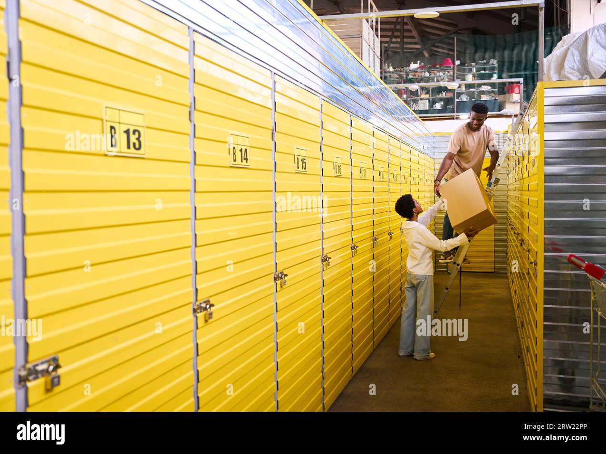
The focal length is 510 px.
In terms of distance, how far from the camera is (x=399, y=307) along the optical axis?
26.0ft

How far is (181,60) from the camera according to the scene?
2212mm

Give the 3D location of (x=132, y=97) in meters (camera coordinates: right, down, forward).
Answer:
(-0.64, -0.48, 1.89)

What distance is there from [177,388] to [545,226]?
9.35 feet

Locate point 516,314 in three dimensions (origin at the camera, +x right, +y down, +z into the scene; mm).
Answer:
(2988, 1228, 7109)

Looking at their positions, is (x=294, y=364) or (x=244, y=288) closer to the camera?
(x=244, y=288)

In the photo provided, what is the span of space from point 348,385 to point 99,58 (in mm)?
4115

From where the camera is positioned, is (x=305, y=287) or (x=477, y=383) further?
(x=477, y=383)

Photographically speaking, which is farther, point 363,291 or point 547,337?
point 363,291

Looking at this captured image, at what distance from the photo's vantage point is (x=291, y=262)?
11.6 ft

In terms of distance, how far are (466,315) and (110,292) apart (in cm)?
710

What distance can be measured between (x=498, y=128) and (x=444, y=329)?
683 centimetres

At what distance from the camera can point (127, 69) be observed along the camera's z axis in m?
1.87

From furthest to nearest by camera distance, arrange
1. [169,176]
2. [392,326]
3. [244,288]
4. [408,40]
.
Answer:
1. [408,40]
2. [392,326]
3. [244,288]
4. [169,176]

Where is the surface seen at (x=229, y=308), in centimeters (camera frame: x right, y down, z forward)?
(-38, 42, 264)

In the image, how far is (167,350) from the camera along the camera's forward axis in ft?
6.96

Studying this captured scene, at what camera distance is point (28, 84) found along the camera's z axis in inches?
57.3

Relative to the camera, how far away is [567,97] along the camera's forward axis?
3633mm

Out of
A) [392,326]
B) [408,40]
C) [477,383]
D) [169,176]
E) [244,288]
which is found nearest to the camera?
[169,176]

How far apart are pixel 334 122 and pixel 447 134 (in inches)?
330

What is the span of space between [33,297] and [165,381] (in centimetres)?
80

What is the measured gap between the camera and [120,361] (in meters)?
1.86

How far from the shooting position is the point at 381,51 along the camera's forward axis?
22.9 meters
